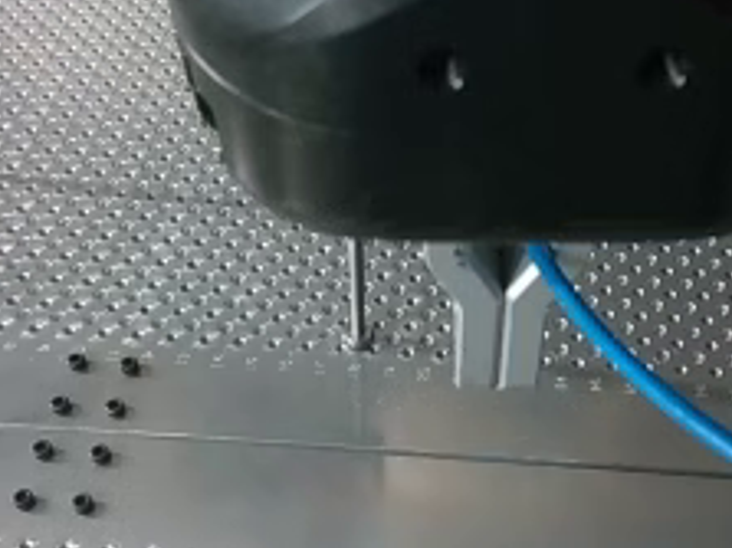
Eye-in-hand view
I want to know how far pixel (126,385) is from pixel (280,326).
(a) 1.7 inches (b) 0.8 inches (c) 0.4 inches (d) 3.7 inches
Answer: d
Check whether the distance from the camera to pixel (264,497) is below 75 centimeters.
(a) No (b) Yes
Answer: b
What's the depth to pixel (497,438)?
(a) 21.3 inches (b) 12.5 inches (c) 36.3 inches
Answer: a
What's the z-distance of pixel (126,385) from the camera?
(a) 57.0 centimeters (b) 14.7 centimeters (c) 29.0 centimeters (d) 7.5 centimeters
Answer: a
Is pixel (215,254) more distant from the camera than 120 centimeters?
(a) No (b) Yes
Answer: a
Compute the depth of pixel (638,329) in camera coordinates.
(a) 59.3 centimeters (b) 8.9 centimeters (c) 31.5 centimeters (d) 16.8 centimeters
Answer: a
